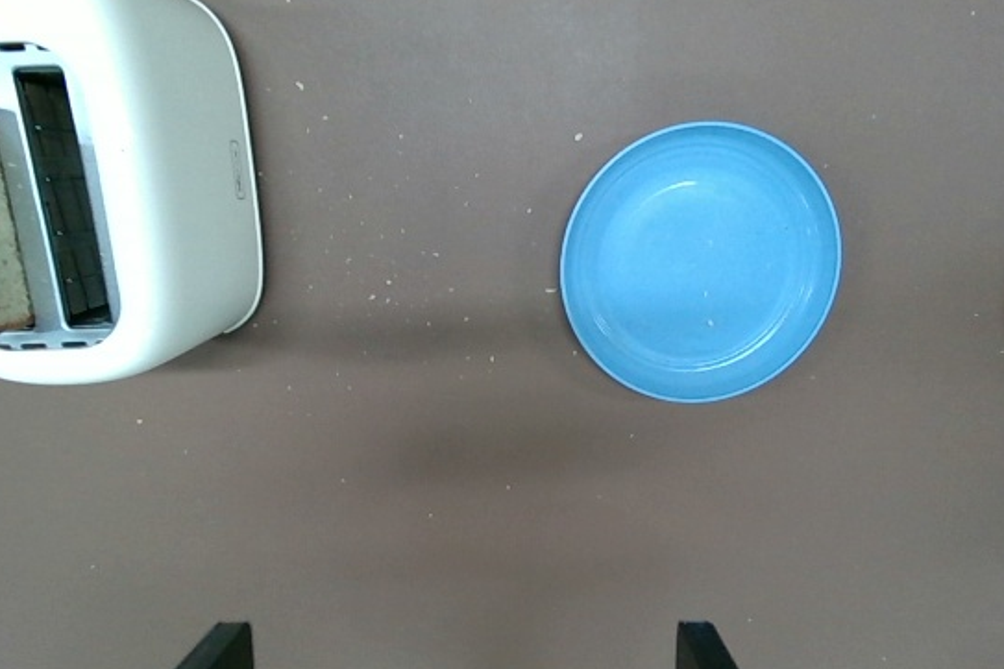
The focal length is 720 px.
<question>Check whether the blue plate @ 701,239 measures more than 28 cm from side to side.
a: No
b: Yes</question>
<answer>a: No</answer>
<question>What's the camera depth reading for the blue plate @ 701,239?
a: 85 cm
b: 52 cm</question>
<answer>b: 52 cm</answer>
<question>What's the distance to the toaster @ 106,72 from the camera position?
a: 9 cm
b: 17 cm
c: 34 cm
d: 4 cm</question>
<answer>c: 34 cm</answer>
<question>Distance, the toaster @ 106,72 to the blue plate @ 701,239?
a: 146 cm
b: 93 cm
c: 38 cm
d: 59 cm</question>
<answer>c: 38 cm</answer>
